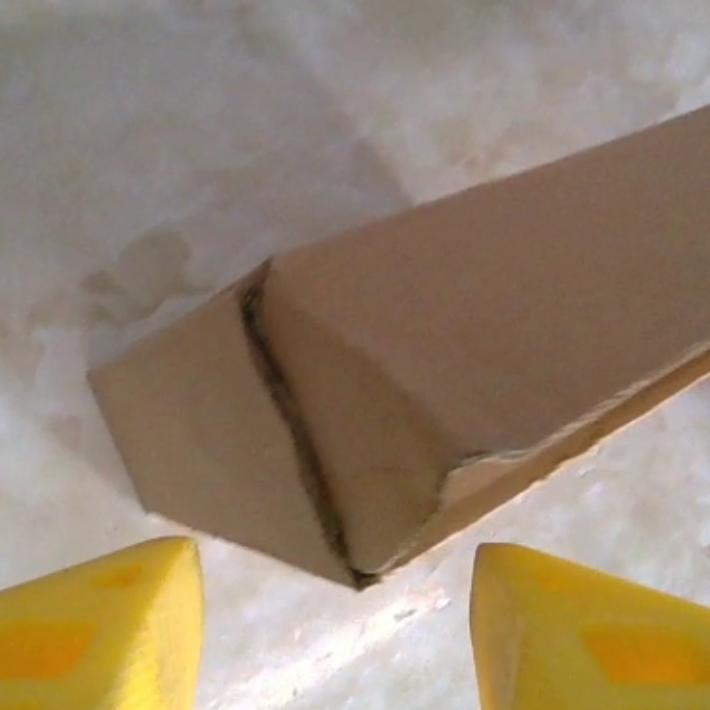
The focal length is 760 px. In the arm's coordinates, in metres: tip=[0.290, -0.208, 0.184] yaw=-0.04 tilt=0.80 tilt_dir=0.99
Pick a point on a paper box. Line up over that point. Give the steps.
Paper box: at (603, 256)
Going straight down, the gripper lands at: (85, 504)
Offset right in the image: about 0.053 m
Offset up in the image: about 0.049 m
Image right, in the arm's axes = (cos(yaw), sin(yaw)) = (cos(-0.04), sin(-0.04)) = (0.999, -0.040)
Image up, in the arm's axes = (-sin(yaw), cos(yaw)) = (0.040, 0.999)
Move = offset right * image right + offset up * image up = 0.053 * (0.999, -0.040) + 0.049 * (0.040, 0.999) = (0.055, 0.047) m
New position = tip + move = (0.290, -0.208) + (0.055, 0.047) = (0.345, -0.161) m
Distance to move = sqrt(0.055^2 + 0.047^2) = 0.072 m
Lined up to begin with (within 0.02 m)? 0.072 >= 0.02, so no
